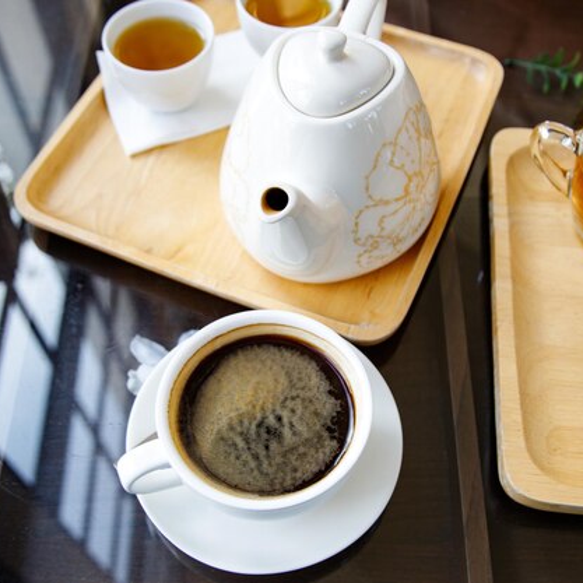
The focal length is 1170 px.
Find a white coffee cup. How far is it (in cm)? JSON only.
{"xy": [175, 378], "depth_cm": 62.2}
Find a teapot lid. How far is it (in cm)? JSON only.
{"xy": [330, 72], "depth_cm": 65.0}
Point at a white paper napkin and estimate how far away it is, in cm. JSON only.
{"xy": [192, 118], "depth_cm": 83.7}
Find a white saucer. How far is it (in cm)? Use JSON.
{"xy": [288, 529], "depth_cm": 64.5}
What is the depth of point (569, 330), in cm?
74.1
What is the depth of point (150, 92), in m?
0.798
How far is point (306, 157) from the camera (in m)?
0.662
